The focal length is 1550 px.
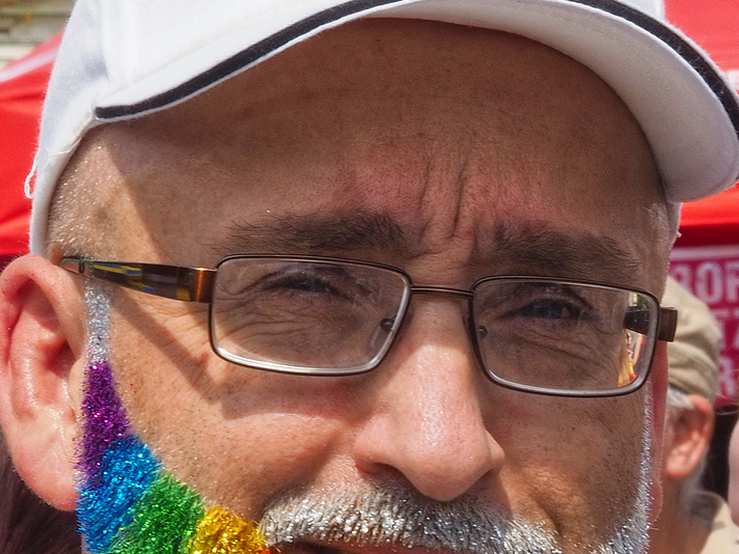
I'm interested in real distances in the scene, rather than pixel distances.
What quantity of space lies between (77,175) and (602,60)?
0.44 meters

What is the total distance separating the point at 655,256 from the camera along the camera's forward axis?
1339 millimetres

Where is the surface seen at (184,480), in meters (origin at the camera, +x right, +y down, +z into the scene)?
(-0.14, 0.15, 1.16)

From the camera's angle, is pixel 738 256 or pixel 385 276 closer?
pixel 385 276

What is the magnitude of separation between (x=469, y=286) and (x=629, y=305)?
17 centimetres

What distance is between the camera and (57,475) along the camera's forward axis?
1280 mm

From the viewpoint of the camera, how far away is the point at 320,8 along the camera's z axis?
1118 millimetres

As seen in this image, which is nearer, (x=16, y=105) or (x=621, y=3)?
(x=621, y=3)

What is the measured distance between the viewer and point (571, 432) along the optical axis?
1213 millimetres

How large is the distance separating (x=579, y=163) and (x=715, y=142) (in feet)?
0.44

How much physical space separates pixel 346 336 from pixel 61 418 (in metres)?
0.28

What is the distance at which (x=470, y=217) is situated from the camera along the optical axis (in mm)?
1189

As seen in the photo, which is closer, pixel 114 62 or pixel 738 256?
pixel 114 62

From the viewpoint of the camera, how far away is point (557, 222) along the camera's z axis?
4.04 ft

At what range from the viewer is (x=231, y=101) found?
46.1 inches

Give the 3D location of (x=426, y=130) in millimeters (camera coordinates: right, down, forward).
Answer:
(43, -111, 1181)

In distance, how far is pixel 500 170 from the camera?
1.20m

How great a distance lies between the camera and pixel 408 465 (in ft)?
3.62

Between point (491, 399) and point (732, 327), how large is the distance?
4276mm

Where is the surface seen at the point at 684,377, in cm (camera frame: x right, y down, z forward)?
(68, 22, 330)

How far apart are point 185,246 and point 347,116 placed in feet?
0.52
